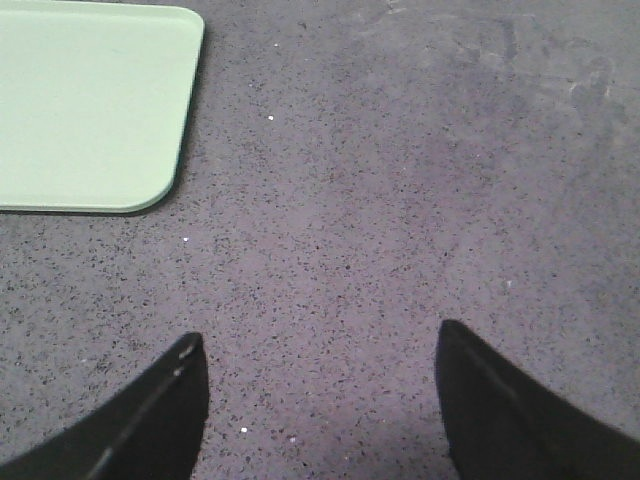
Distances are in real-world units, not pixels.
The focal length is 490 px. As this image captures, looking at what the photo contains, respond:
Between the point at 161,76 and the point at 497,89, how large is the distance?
1.047 feet

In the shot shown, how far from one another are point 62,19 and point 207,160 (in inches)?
9.83

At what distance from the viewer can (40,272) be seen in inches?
12.99

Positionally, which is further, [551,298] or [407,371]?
[551,298]

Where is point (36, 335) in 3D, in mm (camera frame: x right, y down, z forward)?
(-171, 65, 304)

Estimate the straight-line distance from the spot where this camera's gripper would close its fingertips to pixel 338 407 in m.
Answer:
0.187

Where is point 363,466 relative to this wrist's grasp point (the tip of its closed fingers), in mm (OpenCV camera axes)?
(22, 98, 154)

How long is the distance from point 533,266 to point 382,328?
12.5 centimetres

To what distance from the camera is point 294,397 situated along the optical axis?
290 millimetres

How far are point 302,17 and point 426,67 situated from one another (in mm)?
148

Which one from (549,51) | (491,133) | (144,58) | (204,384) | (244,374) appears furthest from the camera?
(549,51)

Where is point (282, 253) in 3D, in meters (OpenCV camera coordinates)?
(-0.025, 0.018, 0.351)

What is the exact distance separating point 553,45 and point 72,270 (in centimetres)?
51.3

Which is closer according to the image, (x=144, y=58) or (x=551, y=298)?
(x=551, y=298)

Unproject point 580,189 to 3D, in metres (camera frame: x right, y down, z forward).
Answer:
(0.215, -0.032, 0.405)

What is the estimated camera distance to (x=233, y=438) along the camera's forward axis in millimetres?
275

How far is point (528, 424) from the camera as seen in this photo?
72 millimetres

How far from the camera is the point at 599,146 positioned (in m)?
0.439

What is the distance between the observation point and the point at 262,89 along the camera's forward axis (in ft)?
1.507

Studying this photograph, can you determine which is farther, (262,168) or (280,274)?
(262,168)

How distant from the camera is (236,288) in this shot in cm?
33.1

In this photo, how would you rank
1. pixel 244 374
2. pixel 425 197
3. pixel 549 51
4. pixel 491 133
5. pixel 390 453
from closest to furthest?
pixel 390 453, pixel 244 374, pixel 425 197, pixel 491 133, pixel 549 51

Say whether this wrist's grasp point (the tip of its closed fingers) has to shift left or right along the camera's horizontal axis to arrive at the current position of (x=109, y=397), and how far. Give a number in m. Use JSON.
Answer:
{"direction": "left", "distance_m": 0.122}

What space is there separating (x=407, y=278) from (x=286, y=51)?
279 millimetres

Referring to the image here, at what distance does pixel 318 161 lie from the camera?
40.7cm

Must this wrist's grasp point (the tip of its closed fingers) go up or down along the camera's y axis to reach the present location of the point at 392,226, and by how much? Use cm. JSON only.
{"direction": "up", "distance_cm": 3.3}

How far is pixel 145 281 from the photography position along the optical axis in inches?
13.01
